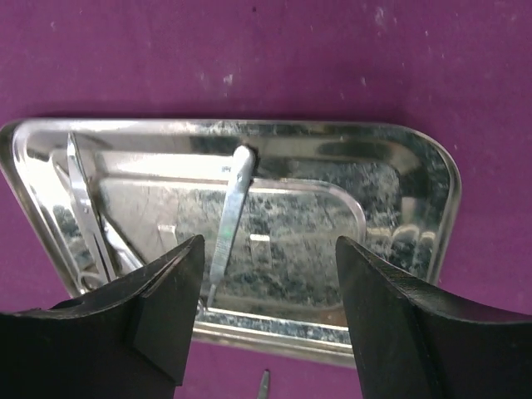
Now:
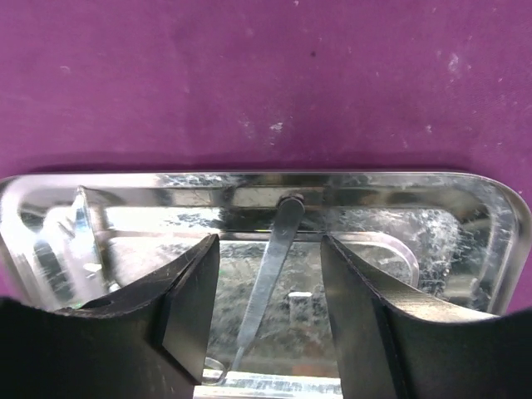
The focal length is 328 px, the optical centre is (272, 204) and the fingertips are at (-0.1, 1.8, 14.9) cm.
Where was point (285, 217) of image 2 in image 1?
[241, 165]
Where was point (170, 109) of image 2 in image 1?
[138, 62]
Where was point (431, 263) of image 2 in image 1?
[377, 214]
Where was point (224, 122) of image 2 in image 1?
[183, 74]
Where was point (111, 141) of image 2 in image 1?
[94, 91]
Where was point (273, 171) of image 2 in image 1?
[228, 120]
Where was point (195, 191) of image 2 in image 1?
[164, 139]
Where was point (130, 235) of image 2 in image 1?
[115, 177]
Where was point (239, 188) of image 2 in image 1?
[199, 137]
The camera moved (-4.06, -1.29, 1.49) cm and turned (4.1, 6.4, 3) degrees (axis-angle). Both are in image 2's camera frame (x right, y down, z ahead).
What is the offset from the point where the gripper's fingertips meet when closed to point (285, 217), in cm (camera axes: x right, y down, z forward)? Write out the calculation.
Match in image 1: (241, 165)
Lens distortion: small
With the camera's turn undone = (241, 165) rotated by (-4.1, -6.4, -3) degrees = (202, 191)
Parallax in x = 202 − 285 = -83 px
Pixels from centre = 202 − 272 = -70 px
Depth = (focal length × move right − pixels from centre × move ahead) ÷ parallax = (328 × (-4.06) − (-70) × 1.49) ÷ (-83) = (-1331.68 − (-104.3)) ÷ (-83) = -1227.38 ÷ (-83) = 14.8 cm
Right of the camera = (x − centre x) × depth ÷ focal length = (285 − 272) × 14.8 ÷ 328 = 0.6 cm
Down from the camera = (y − centre y) × depth ÷ focal length = (217 − 204) × 14.8 ÷ 328 = 0.6 cm
Offset = (right, down, depth) − fingertips = (0.6, 0.6, 14.8) − (-0.1, 1.8, 14.9) = (0.7, -1.2, -0.1) cm
Between the fingers? maybe
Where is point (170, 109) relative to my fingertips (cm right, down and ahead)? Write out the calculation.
Match in image 1: (138, 62)
Lens distortion: small
With the camera's turn undone = (138, 62) rotated by (-4.1, -6.4, -3) degrees = (91, 90)
Parallax in x = 91 − 170 = -79 px
Pixels from centre = 91 − 272 = -181 px
Depth = (focal length × move right − pixels from centre × move ahead) ÷ parallax = (328 × (-4.06) − (-181) × 1.49) ÷ (-79) = (-1331.68 − (-269.69)) ÷ (-79) = -1061.99 ÷ (-79) = 13.4 cm
Right of the camera = (x − centre x) × depth ÷ focal length = (170 − 272) × 13.4 ÷ 328 = -4.2 cm
Down from the camera = (y − centre y) × depth ÷ focal length = (109 − 204) × 13.4 ÷ 328 = -3.9 cm
Offset = (right, down, depth) − fingertips = (-4.2, -3.9, 13.4) − (-0.1, 1.8, 14.9) = (-4.1, -5.7, -1.5) cm
Between the fingers? no
